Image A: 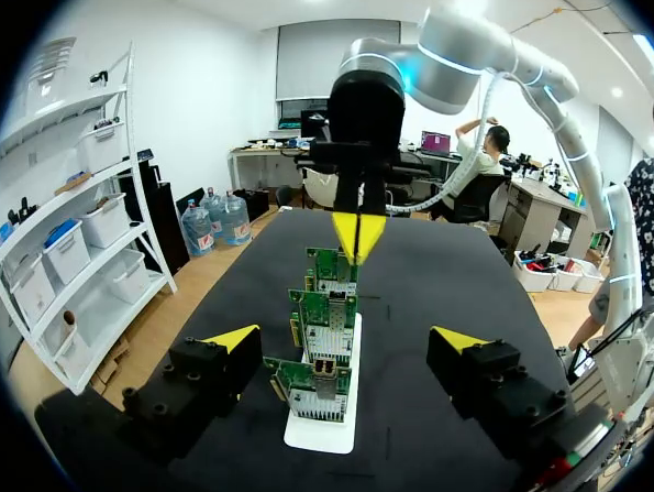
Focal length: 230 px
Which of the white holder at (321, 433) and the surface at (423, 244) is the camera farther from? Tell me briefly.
The surface at (423, 244), by depth.

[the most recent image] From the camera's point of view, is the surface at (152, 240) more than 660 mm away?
Yes.

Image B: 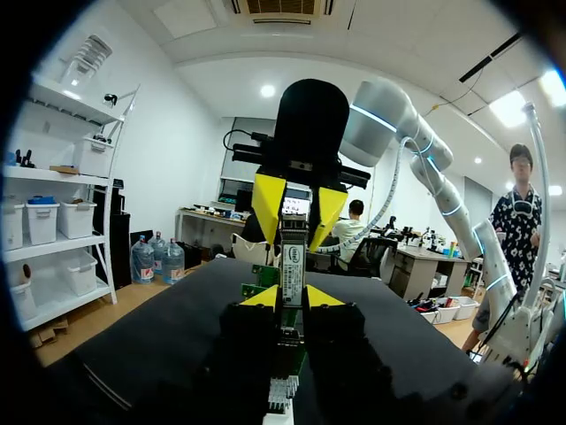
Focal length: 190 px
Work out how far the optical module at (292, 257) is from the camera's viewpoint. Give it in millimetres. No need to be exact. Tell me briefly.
Its depth is about 110 mm.

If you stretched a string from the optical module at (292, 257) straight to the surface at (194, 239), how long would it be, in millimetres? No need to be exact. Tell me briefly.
The distance is about 3390 mm.

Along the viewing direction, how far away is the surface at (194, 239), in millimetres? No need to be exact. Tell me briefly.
Its depth is about 2991 mm.

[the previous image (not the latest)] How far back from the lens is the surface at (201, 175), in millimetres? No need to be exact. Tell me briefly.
Close to 2158 mm.

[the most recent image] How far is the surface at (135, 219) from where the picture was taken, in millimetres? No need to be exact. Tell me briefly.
The depth is 1610 mm.

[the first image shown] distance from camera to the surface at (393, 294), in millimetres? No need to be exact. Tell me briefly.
The surface at (393, 294) sits about 418 mm away.

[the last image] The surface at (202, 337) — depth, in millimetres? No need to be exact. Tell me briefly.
About 242 mm.

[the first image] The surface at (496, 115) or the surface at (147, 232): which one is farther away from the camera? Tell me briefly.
The surface at (496, 115).

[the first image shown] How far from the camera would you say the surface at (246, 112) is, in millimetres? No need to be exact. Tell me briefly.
Its depth is about 2575 mm.

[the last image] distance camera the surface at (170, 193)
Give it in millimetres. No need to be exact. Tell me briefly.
Maybe 2216 mm.

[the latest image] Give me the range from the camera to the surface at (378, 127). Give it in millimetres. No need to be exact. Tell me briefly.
The camera is 286 mm from the surface at (378, 127).

